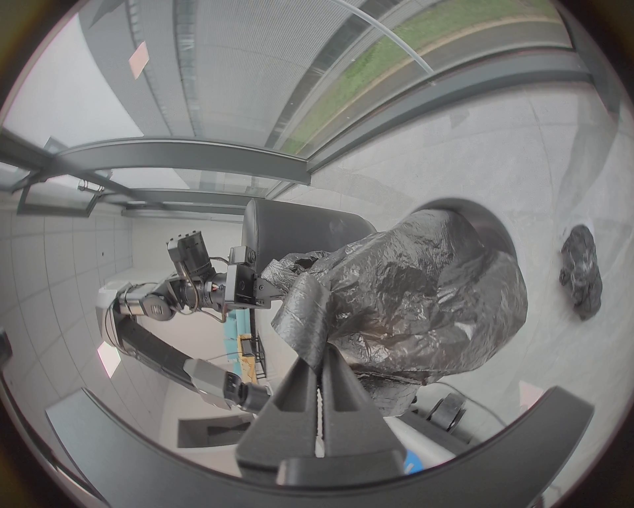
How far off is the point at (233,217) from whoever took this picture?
Around 337.2 cm.

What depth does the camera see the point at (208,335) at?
Around 367.3 cm.

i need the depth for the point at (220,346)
Around 376.7 cm.

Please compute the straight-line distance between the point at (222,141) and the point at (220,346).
Around 467.0 cm.

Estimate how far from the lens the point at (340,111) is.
Around 56.4 cm.

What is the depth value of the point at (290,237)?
Around 42.4 cm.

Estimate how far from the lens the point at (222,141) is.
Around 79.2 cm.

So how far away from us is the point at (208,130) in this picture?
Around 67.0 cm.

